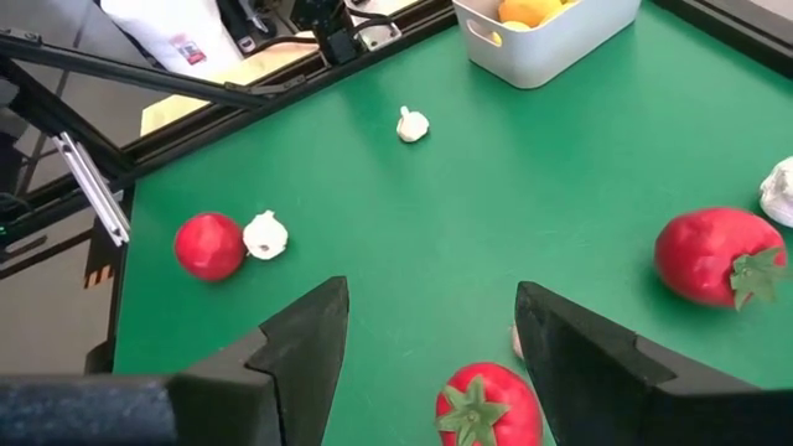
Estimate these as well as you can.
Q1. Sorting items by how far they are from the camera, farthest first, does the red tomato at pixel [207, 245] come after the red fruit at pixel [720, 247]?
A1. no

Q2. If the two were slid sideways, each keeping its distance from the camera, until they overlapped in the picture, which of the red fruit at pixel [720, 247] or the red tomato at pixel [207, 245] would be on top?
A2. the red fruit

Q3. The gripper is over the white garlic bulb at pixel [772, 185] and must go to the red tomato at pixel [207, 245]. Which way across the image should it move, left or right?
A3. left

Q4. Tap the red tomato at pixel [207, 245] on its side farthest from the red fruit at pixel [720, 247]. Does it scoot left or right as the camera sees it?
A4. right

Q5. Moving sideways, through which edge could the white garlic bulb leave the frame after the shorter trip: left or right?
A5. right

